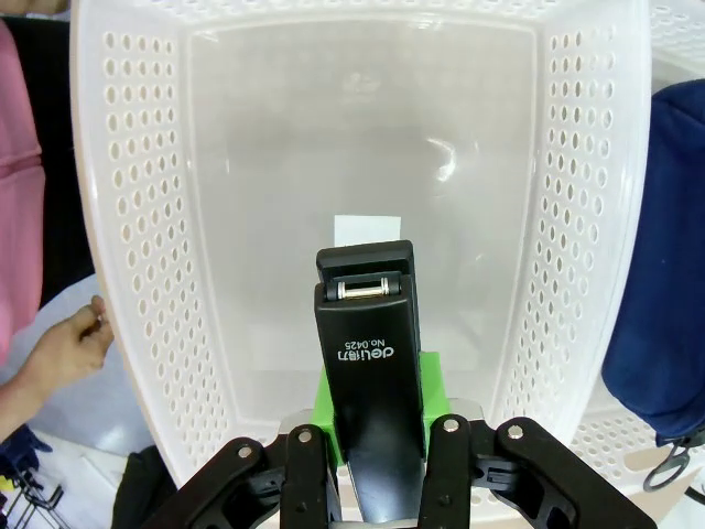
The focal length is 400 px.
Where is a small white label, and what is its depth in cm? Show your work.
Location: (367, 228)
Endpoints: (334, 230), (400, 230)
Apparent size = 400 - 334 = 66 px
Real size ~ 3.5 cm
Depth = focal length * real size / apparent size = 400 * 3.5 / 66 = 21.2 cm
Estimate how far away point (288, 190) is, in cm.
20.6
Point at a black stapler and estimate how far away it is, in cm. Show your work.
Location: (369, 375)
Endpoints: (330, 385), (421, 378)
Apparent size = sqrt((421 - 330)**2 + (385 - 378)**2) = 91 px
Real size ~ 2.7 cm
Depth = focal length * real size / apparent size = 400 * 2.7 / 91 = 11.9 cm
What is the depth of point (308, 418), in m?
0.12
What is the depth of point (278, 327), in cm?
23.8
